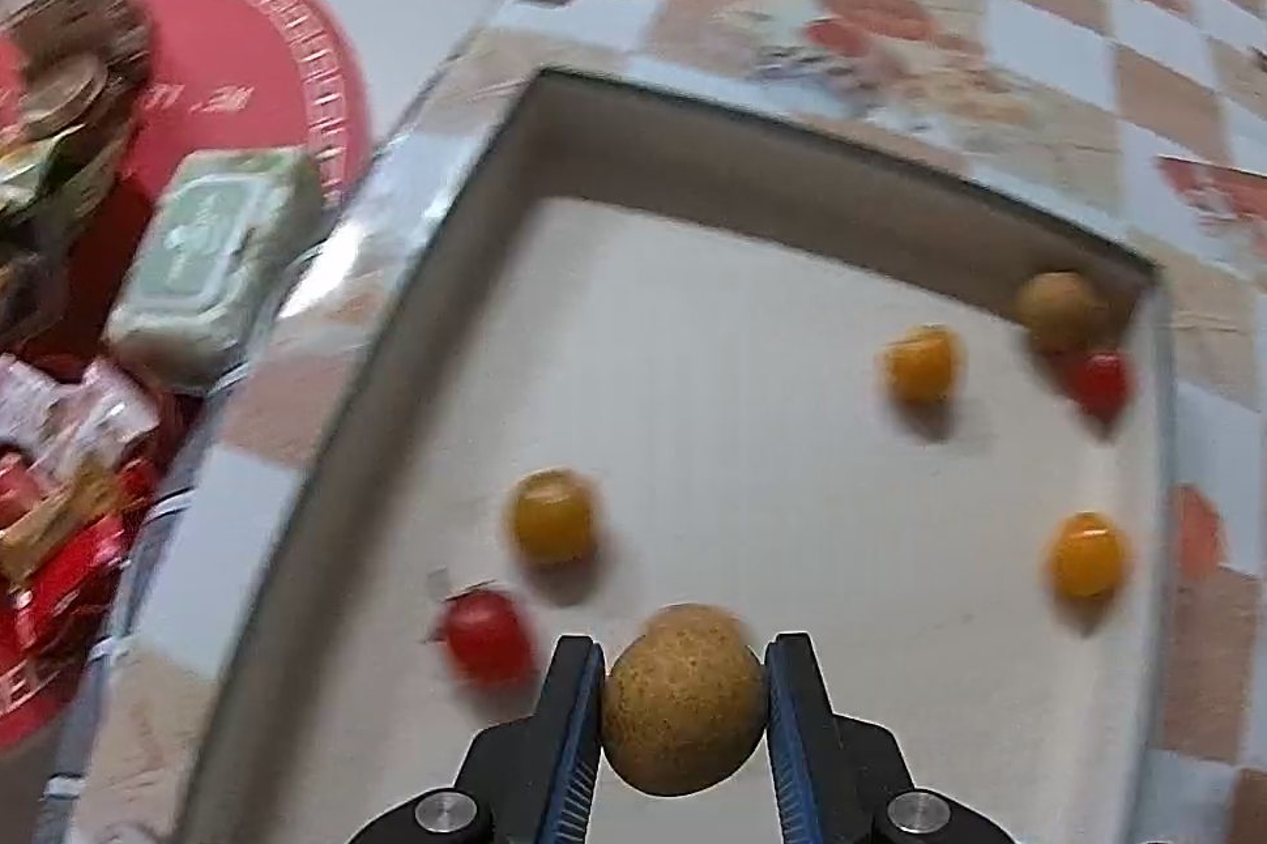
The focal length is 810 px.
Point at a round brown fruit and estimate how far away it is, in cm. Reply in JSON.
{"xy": [687, 681], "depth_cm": 10.8}
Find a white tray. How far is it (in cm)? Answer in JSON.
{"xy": [658, 298], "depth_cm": 23.7}
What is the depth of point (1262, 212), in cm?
28.7
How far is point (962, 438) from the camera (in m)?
0.227
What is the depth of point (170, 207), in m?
0.402
